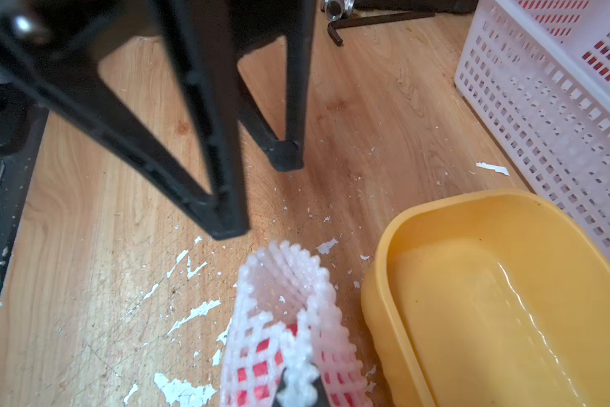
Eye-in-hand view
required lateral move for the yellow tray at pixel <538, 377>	Right.
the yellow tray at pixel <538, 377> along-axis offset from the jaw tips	0.074 meters.
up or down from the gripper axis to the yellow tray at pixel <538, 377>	Down.
